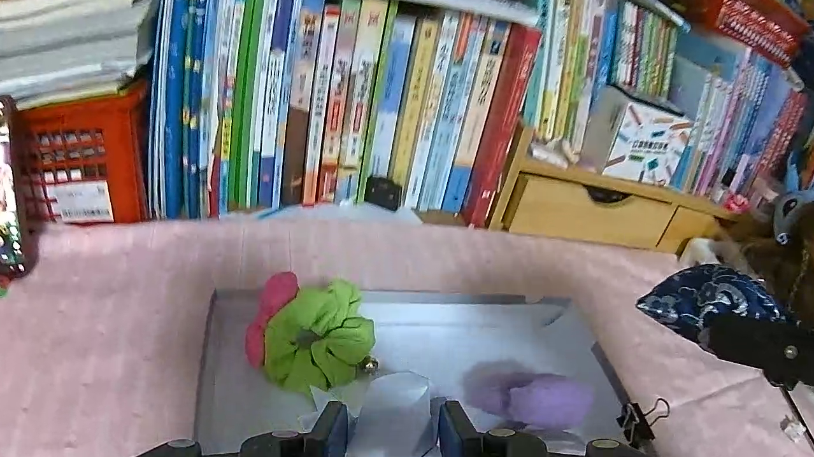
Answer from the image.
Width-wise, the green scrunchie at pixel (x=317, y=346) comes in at 7 centimeters.
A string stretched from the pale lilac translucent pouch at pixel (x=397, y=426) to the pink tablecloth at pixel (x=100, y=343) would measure 27 centimeters.
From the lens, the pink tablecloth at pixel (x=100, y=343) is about 30 centimeters away.
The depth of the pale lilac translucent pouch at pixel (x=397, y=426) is 14 centimeters.
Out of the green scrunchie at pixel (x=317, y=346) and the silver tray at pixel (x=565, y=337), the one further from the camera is the silver tray.
